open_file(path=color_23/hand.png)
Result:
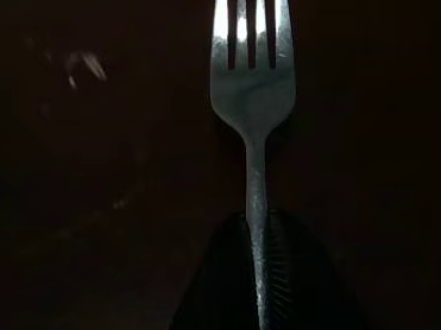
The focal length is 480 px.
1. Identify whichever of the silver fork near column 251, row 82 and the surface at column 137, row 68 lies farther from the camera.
the surface at column 137, row 68
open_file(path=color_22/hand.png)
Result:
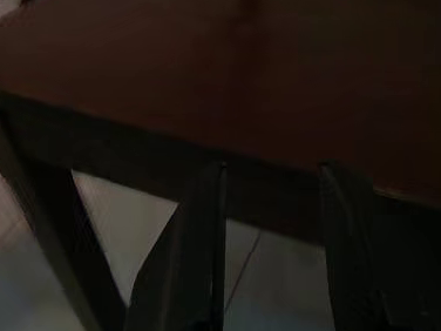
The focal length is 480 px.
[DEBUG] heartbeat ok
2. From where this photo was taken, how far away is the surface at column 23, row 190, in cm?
39.5 centimeters
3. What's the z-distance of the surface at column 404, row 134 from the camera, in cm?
23.7 centimeters
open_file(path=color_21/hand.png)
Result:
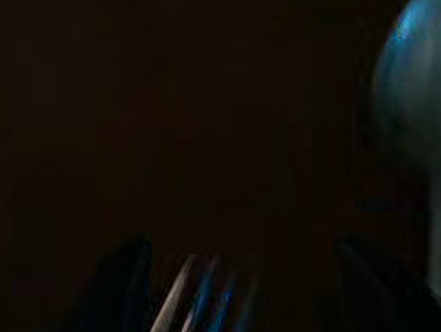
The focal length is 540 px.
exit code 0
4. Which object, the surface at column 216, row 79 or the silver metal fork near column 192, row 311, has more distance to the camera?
the surface at column 216, row 79
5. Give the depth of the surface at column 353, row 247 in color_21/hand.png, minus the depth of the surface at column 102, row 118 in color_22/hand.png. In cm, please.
-16.5 centimeters
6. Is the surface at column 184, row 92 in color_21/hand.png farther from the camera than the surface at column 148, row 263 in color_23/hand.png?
yes
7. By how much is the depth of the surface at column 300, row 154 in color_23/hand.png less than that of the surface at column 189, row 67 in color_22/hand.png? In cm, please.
16.8 centimeters
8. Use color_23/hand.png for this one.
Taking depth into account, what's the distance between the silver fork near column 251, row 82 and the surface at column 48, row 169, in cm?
5.8 centimeters
